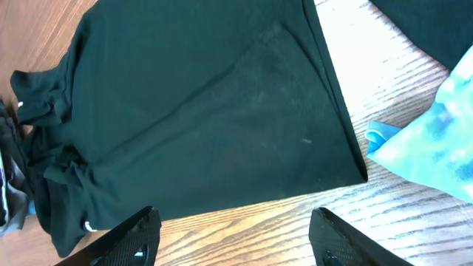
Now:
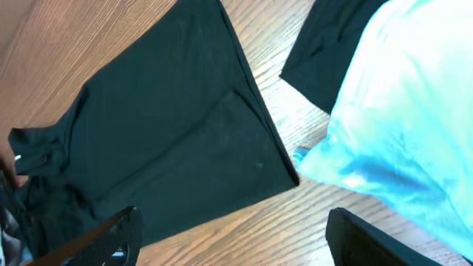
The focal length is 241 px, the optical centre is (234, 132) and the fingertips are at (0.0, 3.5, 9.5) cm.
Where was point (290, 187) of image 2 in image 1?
[352, 181]
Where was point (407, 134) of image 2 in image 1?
out of view
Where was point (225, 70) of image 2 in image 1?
out of view
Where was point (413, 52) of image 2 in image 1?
out of view
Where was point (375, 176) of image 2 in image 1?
out of view
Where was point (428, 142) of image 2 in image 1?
out of view
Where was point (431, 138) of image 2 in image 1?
out of view
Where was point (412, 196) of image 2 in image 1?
out of view
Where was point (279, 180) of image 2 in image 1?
[336, 169]
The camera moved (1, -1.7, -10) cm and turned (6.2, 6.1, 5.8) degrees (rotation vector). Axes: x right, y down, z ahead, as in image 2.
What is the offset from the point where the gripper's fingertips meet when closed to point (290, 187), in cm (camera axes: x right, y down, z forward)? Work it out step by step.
Match in image 1: (352, 181)
Lens distortion: small
Without the rotation = (352, 181) rotated by (-6.2, -6.1, -5.8) degrees = (330, 195)
Disparity in x = 330 − 290 = 40 px
Pixels from centre = 330 − 234 = 96 px
Depth = (focal length × move right − pixels from centre × move ahead) / disparity = (241 × 1 − 96 × (-10)) / 40 = (241 − (-960)) / 40 = 1201 / 40 = 30.0 cm
Right of the camera = (x − centre x) × depth / focal length = (290 − 234) × 30.0 / 241 = 7.0 cm
Down from the camera = (y − centre y) × depth / focal length = (187 − 132) × 30.0 / 241 = 6.8 cm
Offset = (right, down, depth) − fingertips = (7.0, 6.8, 30.0) − (0.0, 3.5, 9.5) = (7.0, 3.3, 20.5) cm
Between the fingers? no
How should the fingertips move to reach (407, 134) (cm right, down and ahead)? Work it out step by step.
Match in image 1: out of view, so can't triangulate
Depth by eye ≈ 24.1 cm
Right of the camera ≈ 17.6 cm
Down from the camera ≈ 0.2 cm
Offset = (right, down, depth) − fingertips = (17.6, 0.2, 24.1) − (0.0, 3.5, 9.5) = (17.6, -3.3, 14.6) cm
Between the fingers? no
